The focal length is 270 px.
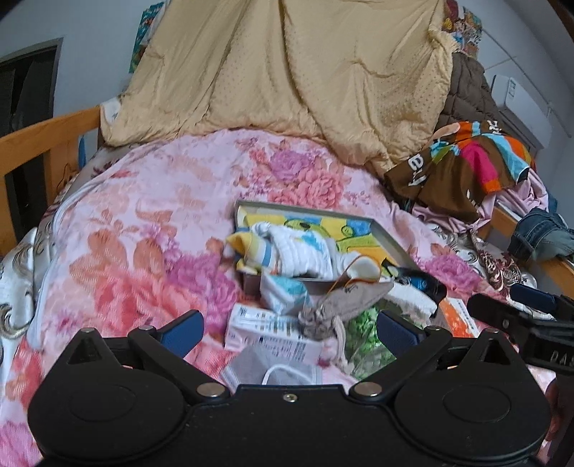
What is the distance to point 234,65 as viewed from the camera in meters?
0.738

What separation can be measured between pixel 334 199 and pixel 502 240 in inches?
20.53

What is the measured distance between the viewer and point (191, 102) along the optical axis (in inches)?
29.32

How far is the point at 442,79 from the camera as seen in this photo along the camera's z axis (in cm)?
71.4

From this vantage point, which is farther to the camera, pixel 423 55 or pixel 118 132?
pixel 423 55

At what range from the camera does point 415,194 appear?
763 mm

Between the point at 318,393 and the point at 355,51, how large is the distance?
4.083 ft

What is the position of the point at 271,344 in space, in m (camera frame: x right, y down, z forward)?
(-0.021, 0.110, 0.292)

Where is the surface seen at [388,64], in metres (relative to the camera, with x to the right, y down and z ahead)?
(0.417, -0.780, 0.890)

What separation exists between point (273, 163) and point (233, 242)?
418mm

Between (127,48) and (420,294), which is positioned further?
(127,48)

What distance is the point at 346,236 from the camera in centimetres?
62.5

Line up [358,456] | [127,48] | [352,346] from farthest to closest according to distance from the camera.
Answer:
[127,48], [352,346], [358,456]

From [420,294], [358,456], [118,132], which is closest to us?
[358,456]

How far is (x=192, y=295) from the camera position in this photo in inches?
11.98

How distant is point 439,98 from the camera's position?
2.444 feet

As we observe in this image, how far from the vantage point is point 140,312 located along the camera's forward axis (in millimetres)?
220

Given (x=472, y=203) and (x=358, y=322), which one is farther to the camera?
(x=472, y=203)

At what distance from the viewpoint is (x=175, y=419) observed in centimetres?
4.5

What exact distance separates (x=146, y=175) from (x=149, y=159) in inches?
3.37

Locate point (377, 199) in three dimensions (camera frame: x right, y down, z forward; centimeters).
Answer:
(27.2, -14.9, 79.8)

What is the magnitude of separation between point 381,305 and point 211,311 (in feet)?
0.774

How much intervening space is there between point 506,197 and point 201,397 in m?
0.908
